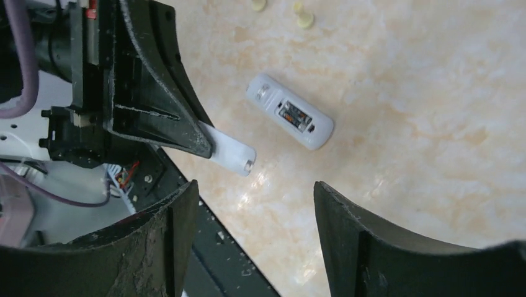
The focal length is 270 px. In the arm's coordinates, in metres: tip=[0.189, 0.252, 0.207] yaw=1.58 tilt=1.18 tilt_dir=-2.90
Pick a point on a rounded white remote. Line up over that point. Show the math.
Rounded white remote: pixel (296, 116)
Where the gripper would land: (340, 202)
Gap right in the image ≈ -0.042 m
Gap up in the image ≈ 0.108 m
Image right, in the arm's axes = (cos(yaw), sin(yaw)) = (cos(1.58), sin(1.58)) = (-0.009, 1.000)
Image up, in the arm's axes = (-sin(yaw), cos(yaw)) = (-1.000, -0.009)
Move = gap right * image right + gap up * image up = -0.042 * (-0.009, 1.000) + 0.108 * (-1.000, -0.009) = (-0.108, -0.043) m
Goal = tip + move = (0.189, 0.252) + (-0.108, -0.043) = (0.081, 0.209) m
Distance to move = sqrt((-0.108)^2 + (-0.043)^2) = 0.116 m
Lined up before the move (within 0.02 m)? 0.116 >= 0.02, so no
